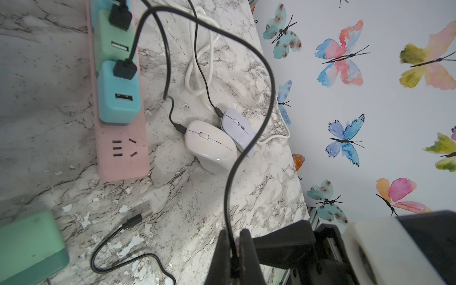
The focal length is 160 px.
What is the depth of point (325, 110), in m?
0.50
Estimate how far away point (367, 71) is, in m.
0.42
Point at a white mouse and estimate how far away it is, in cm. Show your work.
Position in the image: (209, 144)
Opposite edges: (186, 129), (233, 164)
Size in the image = sqrt((233 - 186)**2 + (164 - 129)**2) = 59 px
True size ~ 9.6 cm
Depth = focal length * true size / size in the image = 160 * 9.6 / 59 = 26.0 cm
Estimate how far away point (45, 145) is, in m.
0.15
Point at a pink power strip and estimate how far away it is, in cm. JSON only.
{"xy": [122, 152], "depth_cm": 16.6}
